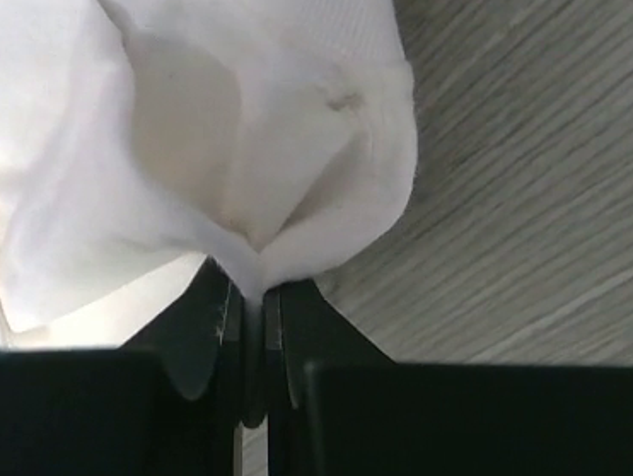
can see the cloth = YES
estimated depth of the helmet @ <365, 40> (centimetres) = No helmet visible
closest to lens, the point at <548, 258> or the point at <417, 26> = point at <417, 26>
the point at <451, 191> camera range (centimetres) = 13.0
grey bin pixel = Not found
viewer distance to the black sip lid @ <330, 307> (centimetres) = Not visible
